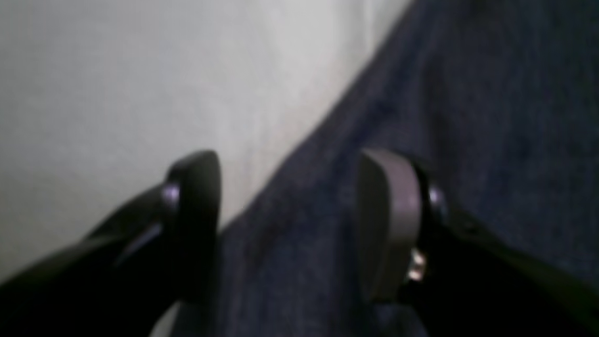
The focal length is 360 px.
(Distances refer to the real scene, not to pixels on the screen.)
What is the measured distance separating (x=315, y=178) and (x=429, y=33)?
0.09 meters

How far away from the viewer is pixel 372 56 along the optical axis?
0.558 ft

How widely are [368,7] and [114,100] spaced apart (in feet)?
0.42

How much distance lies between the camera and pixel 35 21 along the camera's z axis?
0.17m

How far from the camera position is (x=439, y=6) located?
0.18m

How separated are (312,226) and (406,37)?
0.325 ft

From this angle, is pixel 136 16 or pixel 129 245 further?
pixel 136 16

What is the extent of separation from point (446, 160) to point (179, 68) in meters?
0.13

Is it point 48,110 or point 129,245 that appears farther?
point 48,110

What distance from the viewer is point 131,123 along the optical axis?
162 millimetres

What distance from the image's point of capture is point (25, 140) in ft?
0.52

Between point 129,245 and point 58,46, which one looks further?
point 58,46

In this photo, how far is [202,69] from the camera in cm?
16.9

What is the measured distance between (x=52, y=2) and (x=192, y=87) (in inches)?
3.29

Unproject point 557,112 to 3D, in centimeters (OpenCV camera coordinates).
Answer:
(11.9, -2.6, 16.8)

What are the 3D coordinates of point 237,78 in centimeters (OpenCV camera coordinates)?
(-2.9, -4.1, 16.7)

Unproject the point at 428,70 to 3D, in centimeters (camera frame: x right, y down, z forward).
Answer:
(6.0, -4.5, 17.1)

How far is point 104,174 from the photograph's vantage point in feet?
0.51

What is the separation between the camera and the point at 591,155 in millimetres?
162

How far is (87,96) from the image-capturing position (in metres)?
0.17

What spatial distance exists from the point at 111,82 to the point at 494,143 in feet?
0.58
